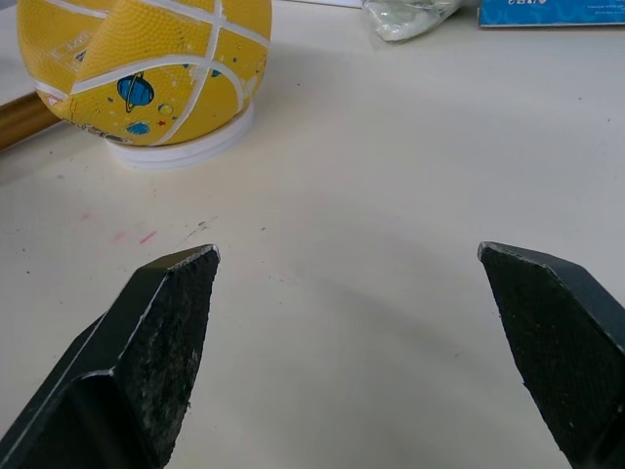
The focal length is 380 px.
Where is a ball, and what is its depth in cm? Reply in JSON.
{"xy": [140, 72], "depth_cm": 19.7}
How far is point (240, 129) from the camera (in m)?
0.28
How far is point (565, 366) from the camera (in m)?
0.07
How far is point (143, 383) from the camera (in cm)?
6.2
